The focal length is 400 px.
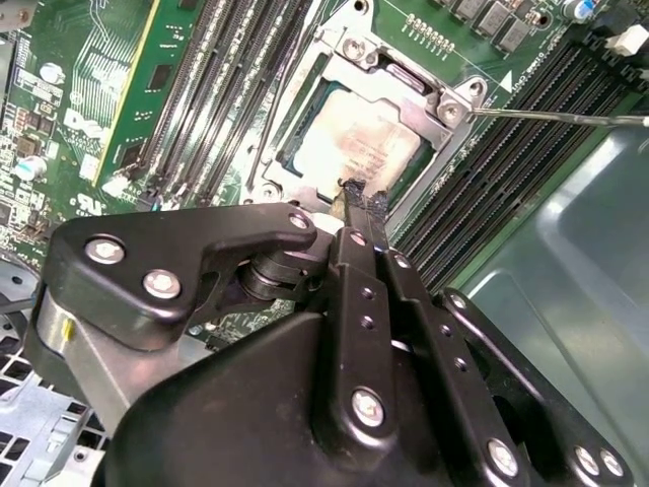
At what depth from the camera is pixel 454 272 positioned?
207 millimetres

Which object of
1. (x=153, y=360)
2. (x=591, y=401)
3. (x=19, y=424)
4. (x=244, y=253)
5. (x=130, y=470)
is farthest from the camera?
(x=19, y=424)

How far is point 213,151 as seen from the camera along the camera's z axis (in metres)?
0.17

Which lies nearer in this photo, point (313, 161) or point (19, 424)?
point (313, 161)

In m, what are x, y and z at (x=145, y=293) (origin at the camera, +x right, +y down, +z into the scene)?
(-0.029, 0.009, 0.067)

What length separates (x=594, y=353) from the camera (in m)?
0.14

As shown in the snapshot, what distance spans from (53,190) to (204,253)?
14.6 cm

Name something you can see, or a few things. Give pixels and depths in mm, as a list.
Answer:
- motherboard (41, 91): 163 mm
- cpu cover (400, 80): 156 mm

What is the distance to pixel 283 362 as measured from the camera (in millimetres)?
73

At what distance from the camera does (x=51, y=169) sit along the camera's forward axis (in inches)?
7.09

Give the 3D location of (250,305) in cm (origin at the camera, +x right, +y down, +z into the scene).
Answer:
(-1.9, 1.7, 10.7)

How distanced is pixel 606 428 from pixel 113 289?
0.14m

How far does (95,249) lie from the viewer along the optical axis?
70 mm

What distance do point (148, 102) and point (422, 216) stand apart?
0.13 m

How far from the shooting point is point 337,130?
0.16 meters

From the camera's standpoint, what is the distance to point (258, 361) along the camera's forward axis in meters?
0.07

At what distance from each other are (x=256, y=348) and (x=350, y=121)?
114 mm

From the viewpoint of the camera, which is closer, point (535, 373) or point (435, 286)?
point (535, 373)
